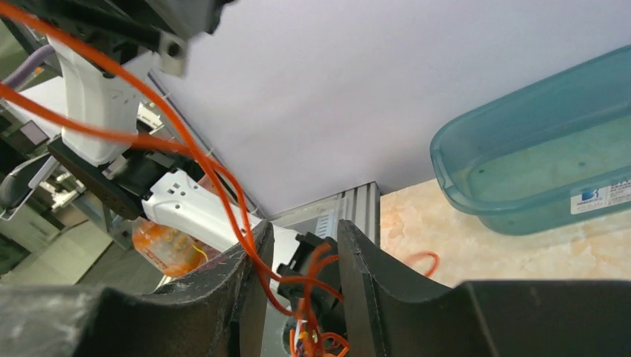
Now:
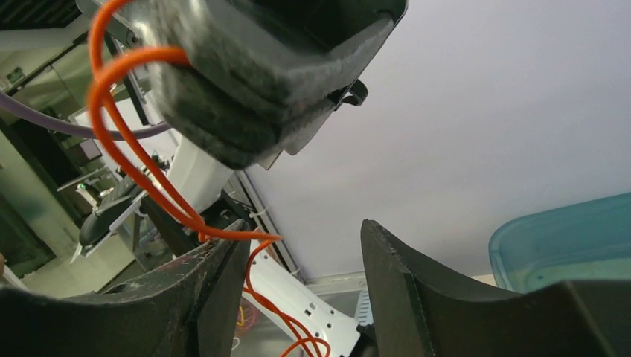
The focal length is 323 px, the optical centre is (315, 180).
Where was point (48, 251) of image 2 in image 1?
[21, 249]
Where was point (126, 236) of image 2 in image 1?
[96, 218]
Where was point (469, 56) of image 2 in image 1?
out of view
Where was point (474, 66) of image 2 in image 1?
out of view
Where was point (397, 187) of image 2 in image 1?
[337, 105]
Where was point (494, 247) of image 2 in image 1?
[434, 148]
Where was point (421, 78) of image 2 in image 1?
out of view
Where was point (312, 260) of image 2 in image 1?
[269, 197]
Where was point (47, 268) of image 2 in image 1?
[25, 265]
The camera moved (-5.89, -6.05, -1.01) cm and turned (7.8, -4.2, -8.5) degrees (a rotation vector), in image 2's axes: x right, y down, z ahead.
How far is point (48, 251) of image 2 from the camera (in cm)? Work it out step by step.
In image 1: (21, 249)
Lens distortion: small
Without the rotation = (21, 249) rotated by (-7.8, 4.2, 8.5) degrees = (44, 249)
Disparity in x = 44 - 48 = -4 px, too small to triangulate
Depth by eye: about 402.3 cm
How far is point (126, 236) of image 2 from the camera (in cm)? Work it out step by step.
In image 1: (96, 218)
Lens distortion: small
Without the rotation = (96, 218) rotated by (-7.8, 4.2, 8.5) degrees = (119, 230)
Disparity in x = 119 - 126 = -7 px, too small to triangulate
Depth by eye: about 337.4 cm
